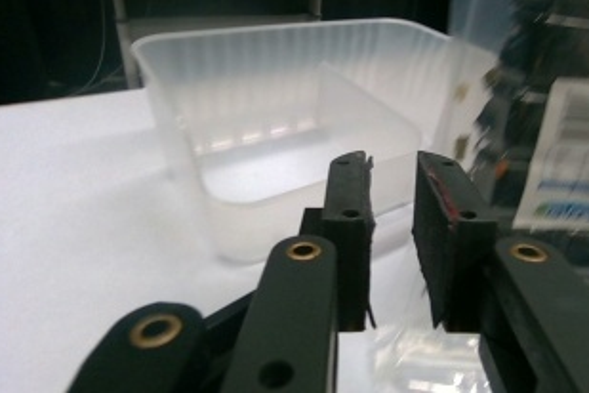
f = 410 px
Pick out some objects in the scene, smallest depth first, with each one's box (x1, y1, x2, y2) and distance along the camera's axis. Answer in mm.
- clear plastic package: [374, 244, 492, 393]; 201 mm
- clear plastic container: [133, 19, 450, 261]; 337 mm

